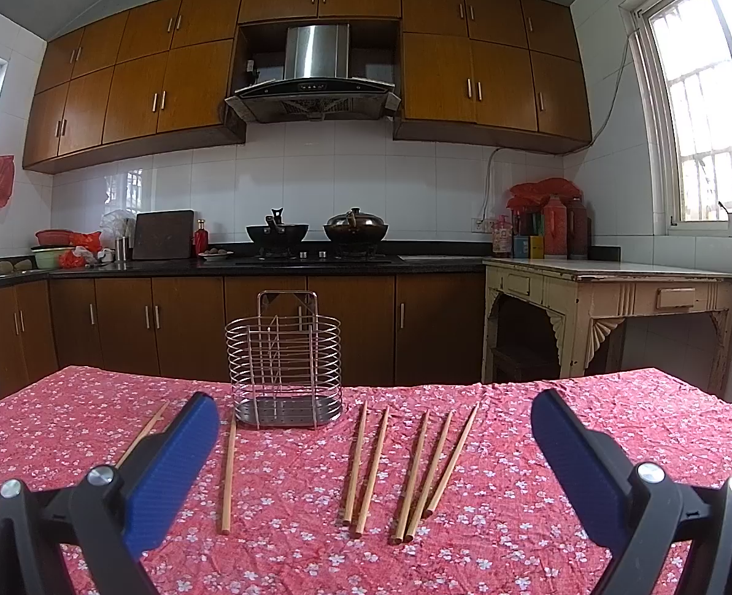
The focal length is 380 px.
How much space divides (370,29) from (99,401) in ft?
6.909

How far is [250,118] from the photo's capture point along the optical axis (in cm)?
188.8

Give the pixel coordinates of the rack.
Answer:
(285, 365)

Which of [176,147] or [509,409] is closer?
[509,409]

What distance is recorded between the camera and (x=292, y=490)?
325 mm

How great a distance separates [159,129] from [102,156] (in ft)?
1.952

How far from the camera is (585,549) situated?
0.213 m

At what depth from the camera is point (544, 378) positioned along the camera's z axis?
1179 millimetres

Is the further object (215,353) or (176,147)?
(176,147)

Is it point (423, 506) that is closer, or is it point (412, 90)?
point (423, 506)

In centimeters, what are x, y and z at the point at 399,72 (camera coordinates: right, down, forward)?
(16.9, -119.7, 174.5)

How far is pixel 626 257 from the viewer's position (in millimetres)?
1552

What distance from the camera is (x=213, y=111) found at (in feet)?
5.355

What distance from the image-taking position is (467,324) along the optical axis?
5.342 feet

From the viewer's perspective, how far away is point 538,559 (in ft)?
0.711

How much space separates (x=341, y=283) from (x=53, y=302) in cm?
160.3

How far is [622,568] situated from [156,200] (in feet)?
8.173

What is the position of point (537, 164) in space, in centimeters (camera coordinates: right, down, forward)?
(107.0, -83.2, 208.9)
